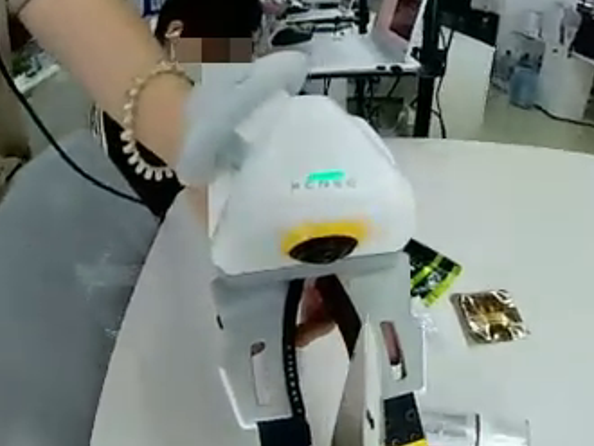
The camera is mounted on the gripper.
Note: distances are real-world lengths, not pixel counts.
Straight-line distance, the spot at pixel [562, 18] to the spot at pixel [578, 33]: 0.311 meters.
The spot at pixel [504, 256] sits 0.380 meters from the camera.
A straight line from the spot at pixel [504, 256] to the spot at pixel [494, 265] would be 0.025 meters long.
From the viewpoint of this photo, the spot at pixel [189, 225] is 0.471 meters away.
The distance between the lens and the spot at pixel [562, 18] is 2.555 meters.
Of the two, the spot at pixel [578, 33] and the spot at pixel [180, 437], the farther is the spot at pixel [578, 33].
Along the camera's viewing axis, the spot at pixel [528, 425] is 0.217 meters out.
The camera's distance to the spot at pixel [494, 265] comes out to 0.370 meters.
